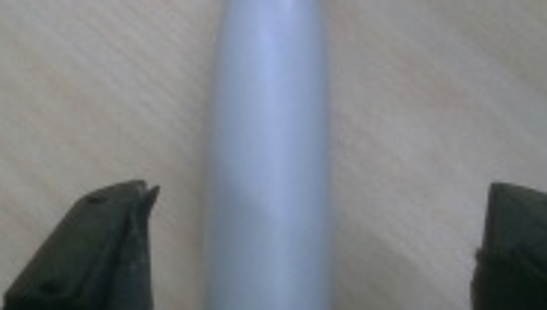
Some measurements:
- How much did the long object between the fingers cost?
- Can't tell from the photo.
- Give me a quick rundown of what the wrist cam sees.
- A smooth, pale blue-grey rod-like object runs up the middle of the view, with its top cut off by the frame. It's over a light surface with a wood-grain look. Dark gripper fingers show at the lower left and lower right.
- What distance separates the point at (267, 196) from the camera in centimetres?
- 12.3 cm
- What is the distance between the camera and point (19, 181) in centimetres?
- 14.4 cm
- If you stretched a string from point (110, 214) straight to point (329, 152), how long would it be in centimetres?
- 6.0 cm
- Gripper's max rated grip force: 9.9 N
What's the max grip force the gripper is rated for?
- It's rated for 9.9 N.
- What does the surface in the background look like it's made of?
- It looks like light wood or a wood-effect laminate.
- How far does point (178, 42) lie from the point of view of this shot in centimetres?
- 15.1 cm
